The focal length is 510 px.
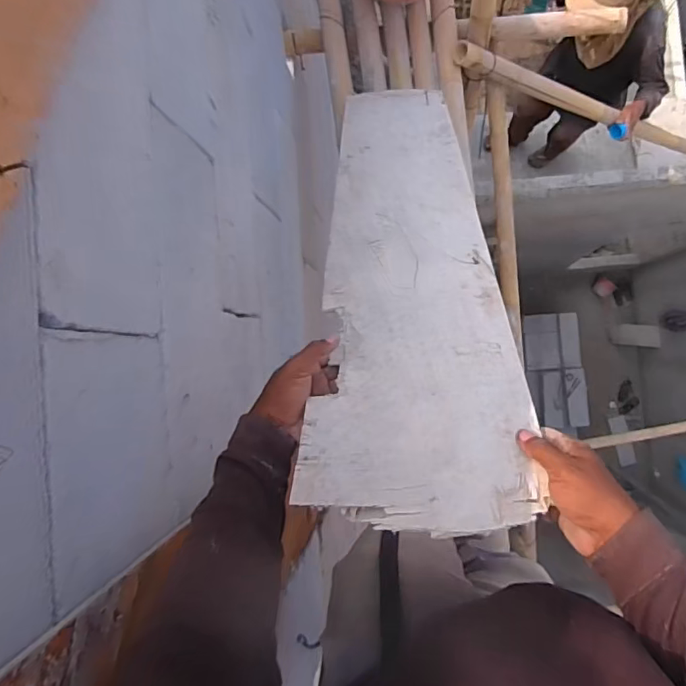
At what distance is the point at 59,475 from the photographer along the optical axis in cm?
46.1

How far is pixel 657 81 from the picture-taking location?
5.632 feet

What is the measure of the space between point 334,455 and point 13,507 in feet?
0.810

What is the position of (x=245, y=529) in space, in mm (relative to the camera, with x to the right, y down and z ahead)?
(-81, 166, 485)

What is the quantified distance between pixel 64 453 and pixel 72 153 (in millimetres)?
261

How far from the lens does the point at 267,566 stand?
466 mm

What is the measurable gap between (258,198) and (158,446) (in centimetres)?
59.1

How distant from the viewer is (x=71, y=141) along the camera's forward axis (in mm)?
495

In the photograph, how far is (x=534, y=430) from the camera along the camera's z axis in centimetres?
49.4

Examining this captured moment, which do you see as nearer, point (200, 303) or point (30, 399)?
point (30, 399)

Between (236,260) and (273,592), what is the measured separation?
608 millimetres

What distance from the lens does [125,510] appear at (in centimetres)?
54.9

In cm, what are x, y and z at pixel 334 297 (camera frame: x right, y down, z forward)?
(-0.5, -6.3, 71.7)

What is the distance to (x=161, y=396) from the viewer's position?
0.648 metres

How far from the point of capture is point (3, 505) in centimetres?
39.9

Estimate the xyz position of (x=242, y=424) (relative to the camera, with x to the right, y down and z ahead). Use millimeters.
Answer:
(-98, 84, 560)

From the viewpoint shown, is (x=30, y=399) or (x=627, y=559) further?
(x=30, y=399)

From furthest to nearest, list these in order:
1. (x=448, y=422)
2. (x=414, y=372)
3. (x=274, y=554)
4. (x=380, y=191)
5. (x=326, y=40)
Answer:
(x=326, y=40) → (x=380, y=191) → (x=414, y=372) → (x=448, y=422) → (x=274, y=554)

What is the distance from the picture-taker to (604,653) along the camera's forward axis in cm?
36.0

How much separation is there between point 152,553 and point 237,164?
2.140 ft

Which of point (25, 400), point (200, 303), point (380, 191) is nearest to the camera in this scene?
point (25, 400)

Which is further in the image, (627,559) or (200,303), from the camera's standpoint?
(200,303)

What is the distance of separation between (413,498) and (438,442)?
0.063m
